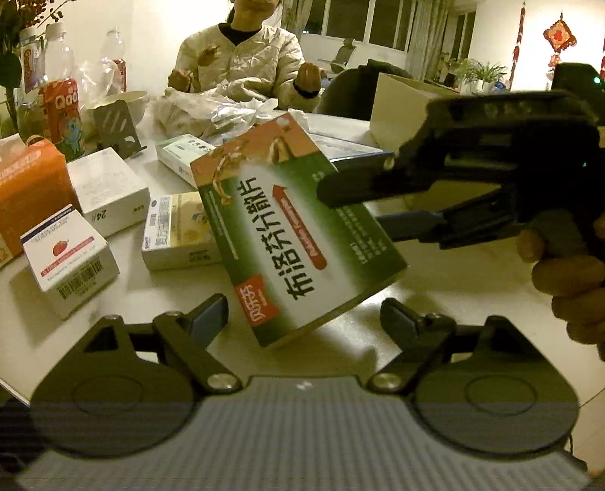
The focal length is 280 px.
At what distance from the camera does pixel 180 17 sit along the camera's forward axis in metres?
0.82

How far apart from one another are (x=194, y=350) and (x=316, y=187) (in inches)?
4.35

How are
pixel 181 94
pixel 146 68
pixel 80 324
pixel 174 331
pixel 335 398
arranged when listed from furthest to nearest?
pixel 146 68, pixel 181 94, pixel 80 324, pixel 174 331, pixel 335 398

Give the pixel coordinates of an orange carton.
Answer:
(30,196)

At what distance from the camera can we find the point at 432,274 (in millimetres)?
206

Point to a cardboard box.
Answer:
(401, 109)

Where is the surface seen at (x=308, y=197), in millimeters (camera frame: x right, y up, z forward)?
(2, 20, 155)

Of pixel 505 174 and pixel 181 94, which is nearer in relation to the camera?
pixel 505 174

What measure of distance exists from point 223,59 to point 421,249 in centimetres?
78.9

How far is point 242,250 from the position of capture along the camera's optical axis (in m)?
0.15

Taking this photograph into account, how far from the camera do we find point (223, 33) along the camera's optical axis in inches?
26.47

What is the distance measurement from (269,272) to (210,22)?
1.59 m

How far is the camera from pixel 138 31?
1.987ft

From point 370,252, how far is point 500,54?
388.6cm

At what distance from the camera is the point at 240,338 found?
146 mm

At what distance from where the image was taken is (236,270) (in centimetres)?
14.6

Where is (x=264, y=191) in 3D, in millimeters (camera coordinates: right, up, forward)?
(-24, 25, 163)

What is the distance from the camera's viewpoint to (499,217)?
5.44 inches

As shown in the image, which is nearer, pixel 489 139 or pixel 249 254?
pixel 489 139

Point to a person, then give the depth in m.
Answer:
(242,64), 0.717 m
